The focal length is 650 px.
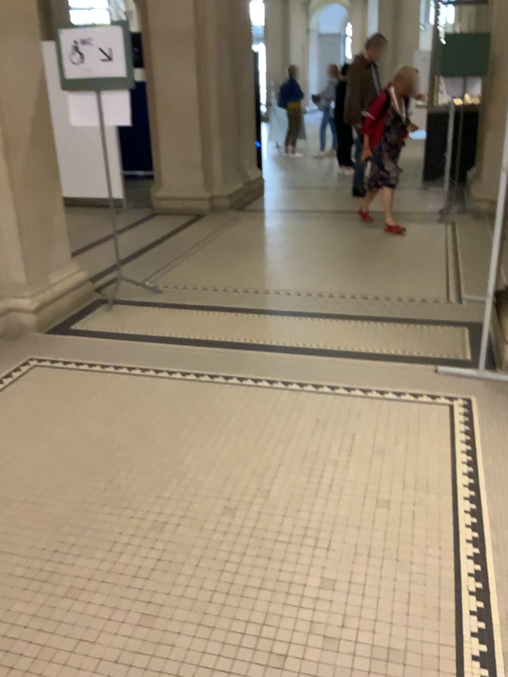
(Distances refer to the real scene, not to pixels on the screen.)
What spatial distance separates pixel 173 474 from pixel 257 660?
0.94 m

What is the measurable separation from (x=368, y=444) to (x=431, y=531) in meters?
0.58

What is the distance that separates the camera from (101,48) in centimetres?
407

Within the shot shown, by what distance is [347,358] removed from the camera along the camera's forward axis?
3592mm

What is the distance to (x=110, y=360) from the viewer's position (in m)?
3.63

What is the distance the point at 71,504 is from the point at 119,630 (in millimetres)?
658

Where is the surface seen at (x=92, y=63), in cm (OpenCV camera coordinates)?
(-104, -176, 411)

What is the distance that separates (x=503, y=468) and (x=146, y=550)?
4.55 ft

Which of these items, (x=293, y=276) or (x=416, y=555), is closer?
(x=416, y=555)

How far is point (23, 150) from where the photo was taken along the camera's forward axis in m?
3.92

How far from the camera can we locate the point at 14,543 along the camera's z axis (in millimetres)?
2201

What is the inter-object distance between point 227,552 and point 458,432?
1204mm

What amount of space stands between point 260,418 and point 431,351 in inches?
47.3

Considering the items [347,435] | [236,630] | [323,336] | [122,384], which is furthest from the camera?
[323,336]

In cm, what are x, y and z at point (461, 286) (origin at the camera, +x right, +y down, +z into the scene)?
(146, -37, 454)

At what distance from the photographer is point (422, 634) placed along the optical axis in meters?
1.81

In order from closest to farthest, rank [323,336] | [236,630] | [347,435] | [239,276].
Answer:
[236,630], [347,435], [323,336], [239,276]

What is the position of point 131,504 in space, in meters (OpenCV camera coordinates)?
(-0.45, 0.61, 2.38)

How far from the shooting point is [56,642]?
5.93 feet

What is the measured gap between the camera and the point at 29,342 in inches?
154

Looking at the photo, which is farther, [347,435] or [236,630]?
[347,435]

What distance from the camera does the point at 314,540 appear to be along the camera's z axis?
2176 millimetres
